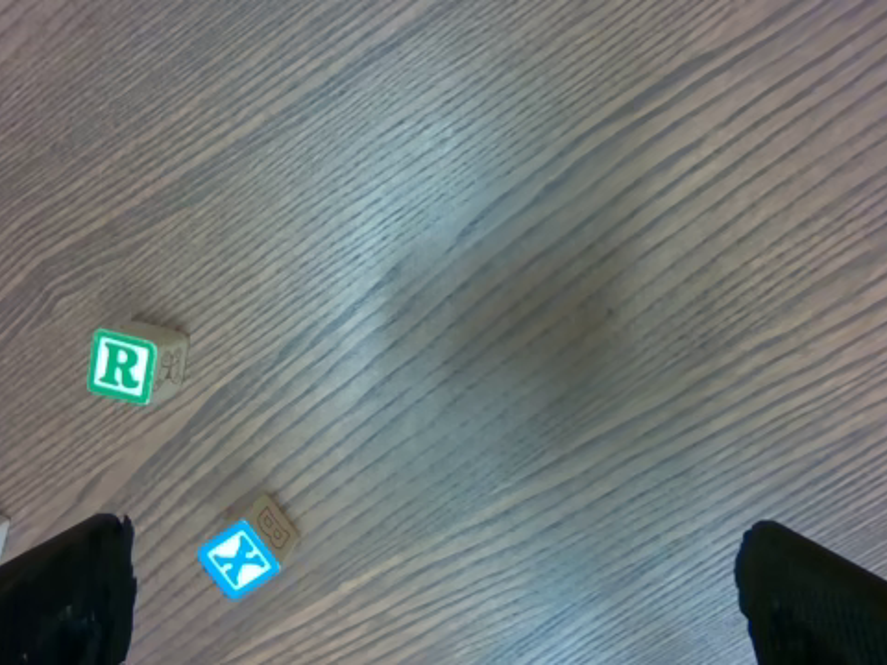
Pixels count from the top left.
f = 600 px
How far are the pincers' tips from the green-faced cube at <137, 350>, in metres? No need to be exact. 0.22
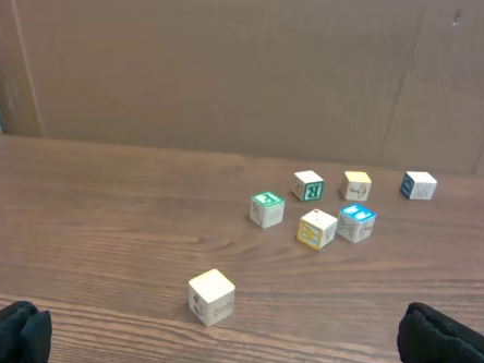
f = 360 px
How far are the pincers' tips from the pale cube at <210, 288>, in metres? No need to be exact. 0.21
